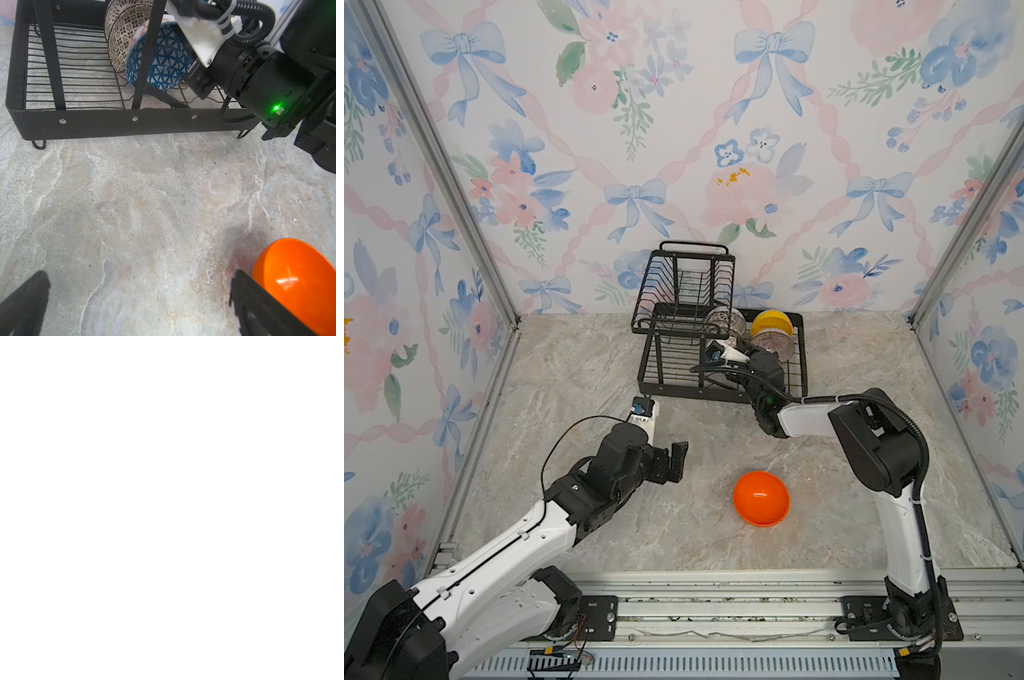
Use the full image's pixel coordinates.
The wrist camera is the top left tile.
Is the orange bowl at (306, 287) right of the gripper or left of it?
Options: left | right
right
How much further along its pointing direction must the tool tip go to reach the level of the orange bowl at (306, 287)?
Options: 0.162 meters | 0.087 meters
0.087 meters
